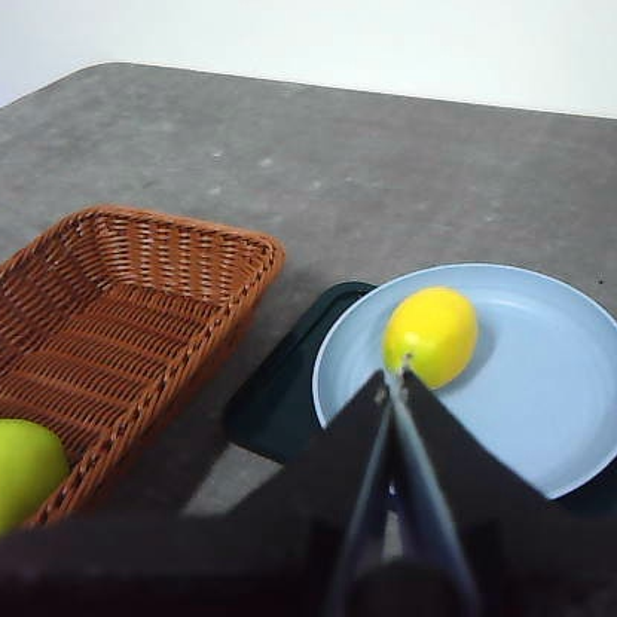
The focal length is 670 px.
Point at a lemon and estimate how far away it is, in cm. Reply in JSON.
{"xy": [431, 327], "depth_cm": 40.8}
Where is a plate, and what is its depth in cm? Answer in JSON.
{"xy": [547, 393], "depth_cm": 42.1}
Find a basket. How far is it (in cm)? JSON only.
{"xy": [85, 338], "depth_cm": 49.4}
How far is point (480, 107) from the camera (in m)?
0.784
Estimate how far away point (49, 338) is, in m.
0.498
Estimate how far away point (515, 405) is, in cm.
41.7
